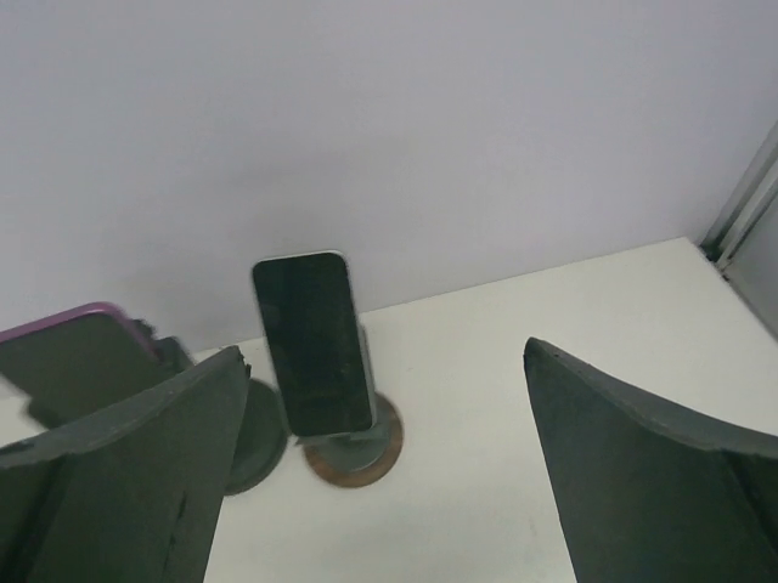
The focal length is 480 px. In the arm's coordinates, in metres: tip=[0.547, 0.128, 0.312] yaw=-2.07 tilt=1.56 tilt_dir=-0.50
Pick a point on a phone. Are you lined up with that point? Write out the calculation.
Phone: at (304, 290)
Where the gripper would land, going straight down: (437, 547)
Gap right in the picture ≈ -0.075 m
Gap up in the picture ≈ 0.131 m
Picture right, in the arm's axes = (cos(yaw), sin(yaw)) = (cos(-2.07), sin(-2.07)) = (-0.479, -0.878)
Picture up, in the arm's axes = (-sin(yaw), cos(yaw)) = (0.878, -0.479)
Move = gap right · picture right + gap up · picture up = -0.075 · (-0.479, -0.878) + 0.131 · (0.878, -0.479) = (0.151, 0.003) m
Target = tip + move = (0.547, 0.128) + (0.151, 0.003) = (0.698, 0.131) m
Length of the move = √(0.151² + 0.003²) = 0.151 m
Lined up (within 0.02 m)? 0.151 ≥ 0.02, so no
